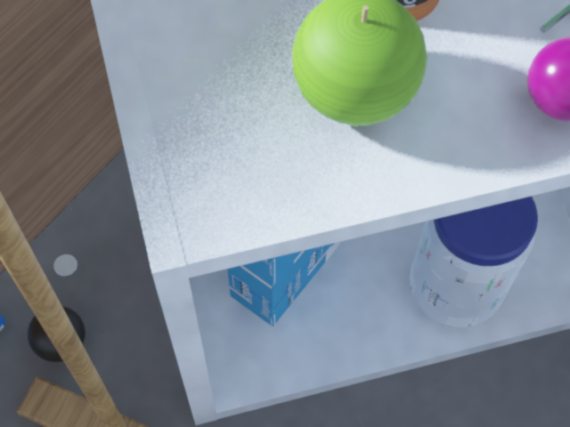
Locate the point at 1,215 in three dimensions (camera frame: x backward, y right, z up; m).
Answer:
(-0.396, -0.111, -0.001)

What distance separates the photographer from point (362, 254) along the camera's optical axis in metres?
0.797

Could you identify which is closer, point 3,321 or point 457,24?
point 457,24

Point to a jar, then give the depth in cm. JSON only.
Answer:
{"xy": [472, 261], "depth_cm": 66.4}

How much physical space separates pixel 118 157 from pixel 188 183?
0.356 metres

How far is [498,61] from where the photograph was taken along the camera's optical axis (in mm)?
544

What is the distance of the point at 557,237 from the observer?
0.805 meters

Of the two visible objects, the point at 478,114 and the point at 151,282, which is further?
the point at 151,282

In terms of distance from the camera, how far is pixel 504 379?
0.771 m

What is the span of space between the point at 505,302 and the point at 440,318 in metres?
0.058

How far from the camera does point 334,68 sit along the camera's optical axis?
478 millimetres

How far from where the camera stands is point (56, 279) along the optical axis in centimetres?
80.4

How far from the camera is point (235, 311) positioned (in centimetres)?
77.6

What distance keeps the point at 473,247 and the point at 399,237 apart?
0.149 m

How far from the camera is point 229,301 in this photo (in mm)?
779

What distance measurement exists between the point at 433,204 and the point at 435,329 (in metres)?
0.283

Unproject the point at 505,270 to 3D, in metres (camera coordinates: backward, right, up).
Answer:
(-0.673, 0.147, -0.038)

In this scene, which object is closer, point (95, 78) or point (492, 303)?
point (492, 303)
